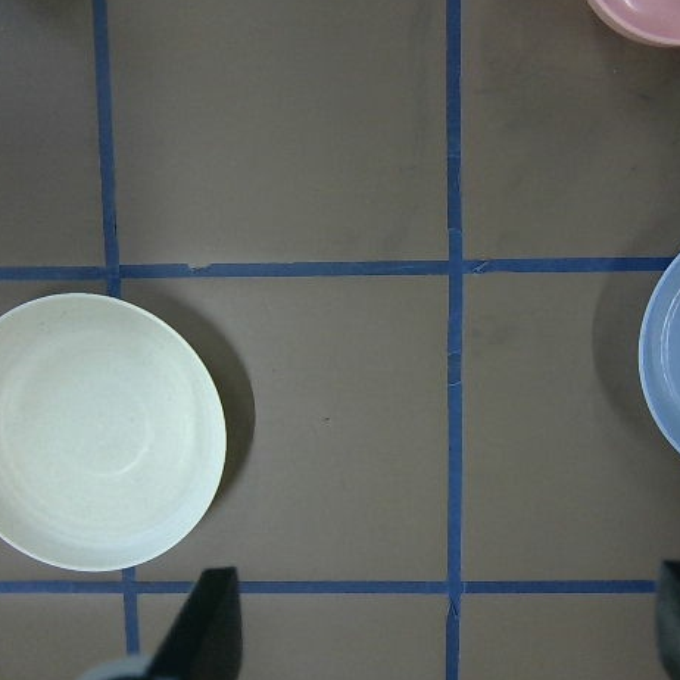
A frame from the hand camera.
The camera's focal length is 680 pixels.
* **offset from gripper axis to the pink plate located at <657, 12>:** right by 16.2 cm / up by 23.6 cm
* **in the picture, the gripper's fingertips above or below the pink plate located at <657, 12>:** below
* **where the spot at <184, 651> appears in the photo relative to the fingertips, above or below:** below
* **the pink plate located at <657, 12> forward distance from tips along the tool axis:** 32.1 cm
